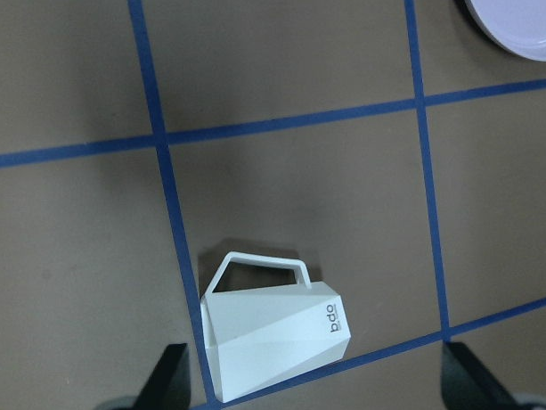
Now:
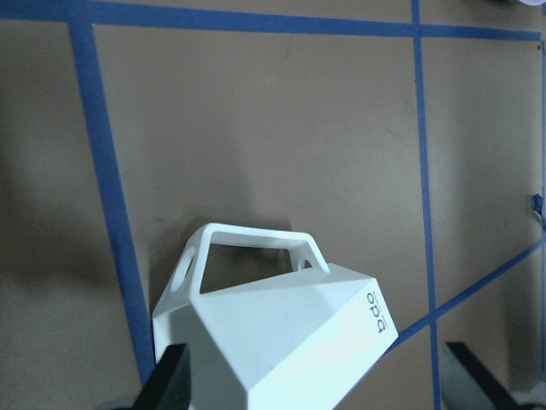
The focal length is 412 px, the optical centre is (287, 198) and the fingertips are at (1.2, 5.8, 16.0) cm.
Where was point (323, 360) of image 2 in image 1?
[277, 341]
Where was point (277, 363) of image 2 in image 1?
[240, 335]
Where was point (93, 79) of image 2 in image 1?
[169, 174]
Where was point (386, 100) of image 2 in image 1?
[387, 160]
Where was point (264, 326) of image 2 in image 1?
[241, 315]
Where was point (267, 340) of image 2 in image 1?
[240, 323]
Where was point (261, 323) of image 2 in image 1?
[241, 313]
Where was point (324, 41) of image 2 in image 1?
[326, 127]
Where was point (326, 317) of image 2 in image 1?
[285, 316]
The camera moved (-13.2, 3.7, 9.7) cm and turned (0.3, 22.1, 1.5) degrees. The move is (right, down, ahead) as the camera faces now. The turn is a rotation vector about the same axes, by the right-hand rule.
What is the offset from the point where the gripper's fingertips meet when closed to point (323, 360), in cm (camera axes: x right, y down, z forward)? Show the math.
Match in image 1: (277, 341)
Lens distortion: small
With the camera's turn undone = (277, 341) rotated by (-0.3, -22.1, -1.5) degrees = (112, 359)
Shift in x = 112 - 323 = -211 px
Pixels from centre = 112 - 287 = -175 px
Depth = (focal length * move right - pixels from centre * move ahead) / shift = (412 * (-13.2) - (-175) * 9.7) / (-211) = (-5438.4 - (-1697.5)) / (-211) = -3740.9 / (-211) = 17.7 cm
Right of the camera = (x - centre x) * depth / focal length = (323 - 287) * 17.7 / 412 = 1.5 cm
Down from the camera = (y - centre y) * depth / focal length = (360 - 198) * 17.7 / 412 = 7.0 cm
Offset = (right, down, depth) - fingertips = (1.5, 7.0, 17.7) - (1.2, 5.8, 16.0) = (0.3, 1.2, 1.7) cm
Would the fingertips close on that exact spot? no
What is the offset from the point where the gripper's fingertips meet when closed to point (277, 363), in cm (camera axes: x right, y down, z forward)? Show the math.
Match in image 1: (240, 335)
Lens distortion: small
With the camera's turn undone = (240, 335) rotated by (-0.3, -22.1, -1.5) degrees = (66, 359)
Shift in x = 66 - 277 = -211 px
Pixels from centre = 66 - 287 = -221 px
Depth = (focal length * move right - pixels from centre * move ahead) / shift = (412 * (-13.2) - (-221) * 9.7) / (-211) = (-5438.4 - (-2143.7)) / (-211) = -3294.7 / (-211) = 15.6 cm
Right of the camera = (x - centre x) * depth / focal length = (277 - 287) * 15.6 / 412 = -0.4 cm
Down from the camera = (y - centre y) * depth / focal length = (363 - 198) * 15.6 / 412 = 6.2 cm
Offset = (right, down, depth) - fingertips = (-0.4, 6.2, 15.6) - (1.2, 5.8, 16.0) = (-1.6, 0.4, -0.4) cm
Would the fingertips close on that exact spot? yes
